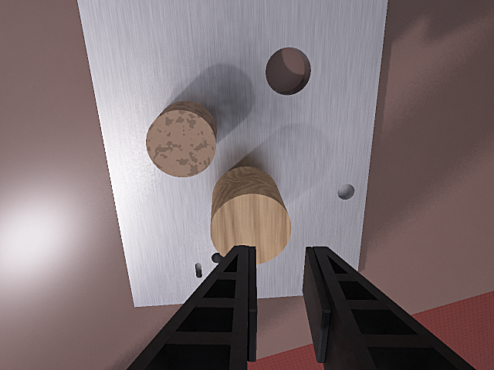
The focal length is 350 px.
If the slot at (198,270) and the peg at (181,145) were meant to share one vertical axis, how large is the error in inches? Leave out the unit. 4
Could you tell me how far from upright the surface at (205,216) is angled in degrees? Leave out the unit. 90
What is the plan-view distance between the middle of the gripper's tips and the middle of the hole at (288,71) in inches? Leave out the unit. 2
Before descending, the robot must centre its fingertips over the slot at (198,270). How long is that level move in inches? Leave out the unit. 3
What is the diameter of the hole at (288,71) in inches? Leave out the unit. 1
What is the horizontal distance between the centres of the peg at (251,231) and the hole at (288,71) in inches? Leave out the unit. 3
